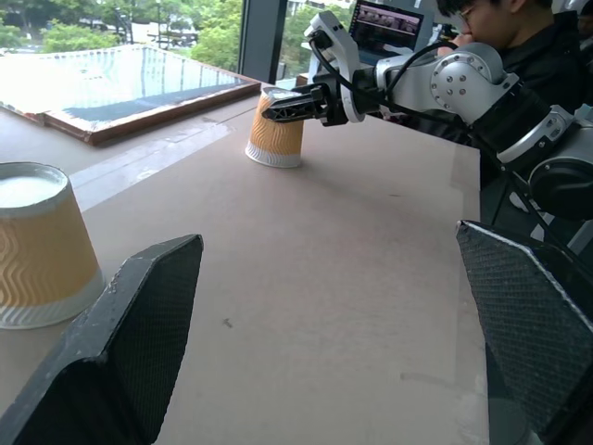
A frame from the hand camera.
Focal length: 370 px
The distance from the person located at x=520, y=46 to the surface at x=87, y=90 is 905 mm.
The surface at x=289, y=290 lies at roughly 300 mm from the camera.
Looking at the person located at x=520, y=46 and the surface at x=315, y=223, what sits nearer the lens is the surface at x=315, y=223.
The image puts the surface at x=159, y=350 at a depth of 71 mm.
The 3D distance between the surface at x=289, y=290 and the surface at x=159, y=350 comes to 232 mm.
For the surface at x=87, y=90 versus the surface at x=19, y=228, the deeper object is the surface at x=87, y=90.
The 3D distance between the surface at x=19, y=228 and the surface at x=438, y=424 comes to 278 mm.
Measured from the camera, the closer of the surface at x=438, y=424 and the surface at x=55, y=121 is the surface at x=438, y=424.
